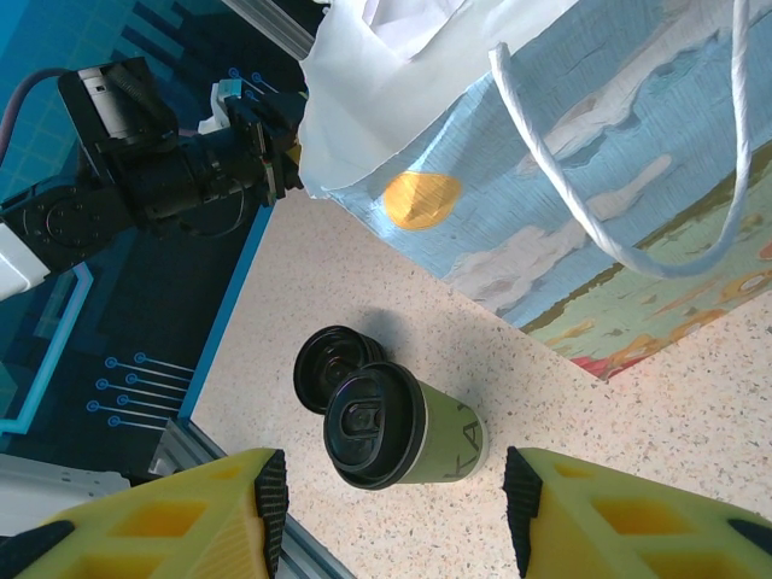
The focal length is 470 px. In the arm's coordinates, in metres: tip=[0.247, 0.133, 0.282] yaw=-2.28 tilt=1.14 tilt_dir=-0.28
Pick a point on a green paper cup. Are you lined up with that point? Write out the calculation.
Green paper cup: at (395, 431)
Spot straight below the gripper: (715, 526)
Gap right in the image ≈ -0.140 m
Gap up in the image ≈ 0.056 m
Image right, in the arm's axes = (cos(yaw), sin(yaw)) = (cos(-2.28), sin(-2.28)) = (-0.651, -0.759)
Image up, in the arm's axes = (-sin(yaw), cos(yaw)) = (0.759, -0.651)
Move = gap right × image right + gap up × image up = -0.140 × (-0.651, -0.759) + 0.056 × (0.759, -0.651) = (0.134, 0.070) m
Goal = tip + move = (0.247, 0.133) + (0.134, 0.070) = (0.381, 0.203) m
Length of the move = √(0.134² + 0.070²) = 0.151 m
Lined up (within 0.02 m)? 0.151 ≥ 0.02, so no
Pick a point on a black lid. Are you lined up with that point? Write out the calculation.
Black lid: at (374, 419)
Spot straight below the gripper: (715, 526)
Gap right in the image ≈ -0.159 m
Gap up in the image ≈ 0.068 m
Image right, in the arm's axes = (cos(yaw), sin(yaw)) = (cos(-2.28), sin(-2.28)) = (-0.651, -0.759)
Image up, in the arm's axes = (-sin(yaw), cos(yaw)) = (0.759, -0.651)
Move = gap right × image right + gap up × image up = -0.159 × (-0.651, -0.759) + 0.068 × (0.759, -0.651) = (0.155, 0.076) m
Goal = tip + move = (0.247, 0.133) + (0.155, 0.076) = (0.402, 0.209) m
Length of the move = √(0.155² + 0.076²) = 0.173 m
Lined up (within 0.02 m)? 0.173 ≥ 0.02, so no
